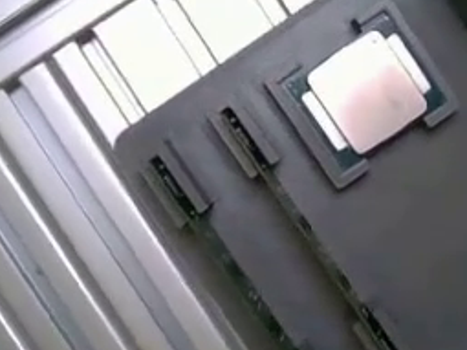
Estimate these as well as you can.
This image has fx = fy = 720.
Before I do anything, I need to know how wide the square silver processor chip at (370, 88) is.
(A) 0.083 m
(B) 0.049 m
B
